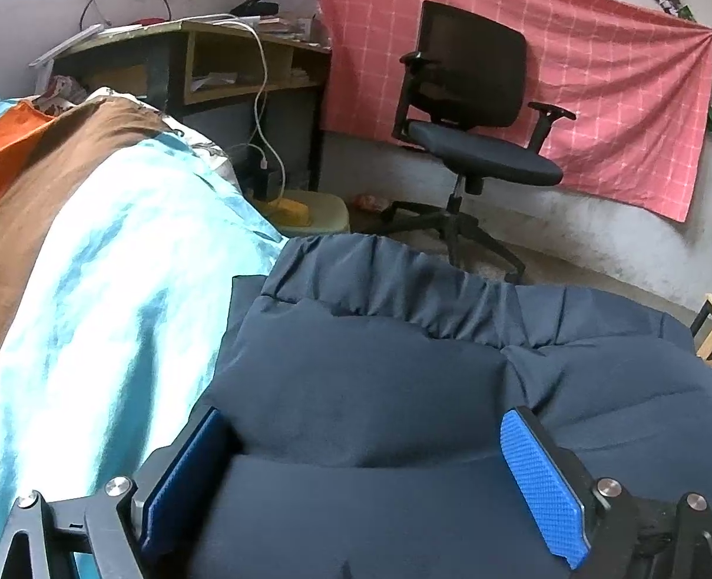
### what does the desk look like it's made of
Wood or wood-like board

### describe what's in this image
A dark navy padded garment lies between two blue-padded gripper fingers, with light blue bedding on the left and a desk, a black office chair and a pinkish-red cloth on the wall behind.

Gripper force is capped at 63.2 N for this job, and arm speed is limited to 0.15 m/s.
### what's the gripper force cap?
63.2 N

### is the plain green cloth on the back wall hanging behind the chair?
The cloth behind the chair is pinkish red with a light grid pattern, not plain green.

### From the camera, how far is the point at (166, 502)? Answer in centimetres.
Roughly 6.6 centimetres.

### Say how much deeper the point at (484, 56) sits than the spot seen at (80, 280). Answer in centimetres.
Roughly 91.1 centimetres.

